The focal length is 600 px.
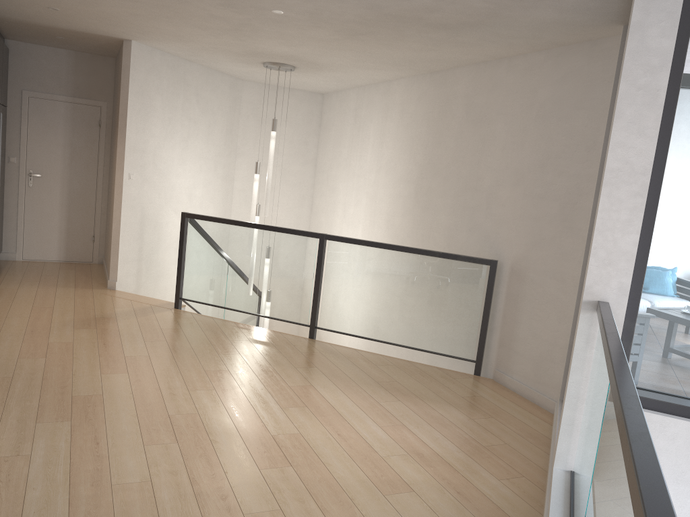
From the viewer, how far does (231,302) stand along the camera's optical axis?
594 cm

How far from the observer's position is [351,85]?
7.68 m

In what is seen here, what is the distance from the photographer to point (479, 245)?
5.31 m

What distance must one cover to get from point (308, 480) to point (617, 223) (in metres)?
2.00

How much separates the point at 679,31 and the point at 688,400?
5.79ft

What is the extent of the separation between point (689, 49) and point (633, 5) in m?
0.34

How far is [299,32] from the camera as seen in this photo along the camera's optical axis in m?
5.05

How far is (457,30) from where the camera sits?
4.39m

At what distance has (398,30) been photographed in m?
4.59

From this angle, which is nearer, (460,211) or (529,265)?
(529,265)

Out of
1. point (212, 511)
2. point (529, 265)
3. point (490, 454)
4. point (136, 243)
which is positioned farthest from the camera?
point (136, 243)

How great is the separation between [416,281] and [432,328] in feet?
1.41

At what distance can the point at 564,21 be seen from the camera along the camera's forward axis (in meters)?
3.87

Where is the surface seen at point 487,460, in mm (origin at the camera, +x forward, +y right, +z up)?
(3521, 840, -1193)

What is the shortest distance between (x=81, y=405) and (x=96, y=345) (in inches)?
47.0

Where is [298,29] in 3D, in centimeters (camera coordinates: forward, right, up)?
(495, -38, 190)

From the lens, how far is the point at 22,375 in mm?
3980

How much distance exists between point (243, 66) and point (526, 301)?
14.8 ft

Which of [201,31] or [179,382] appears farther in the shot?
[201,31]

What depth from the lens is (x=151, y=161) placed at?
22.6 ft

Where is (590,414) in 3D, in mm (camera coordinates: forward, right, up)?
(2534, 1041, -661)

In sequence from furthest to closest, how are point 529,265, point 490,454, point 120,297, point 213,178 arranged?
point 213,178 → point 120,297 → point 529,265 → point 490,454

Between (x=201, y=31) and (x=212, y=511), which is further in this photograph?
(x=201, y=31)
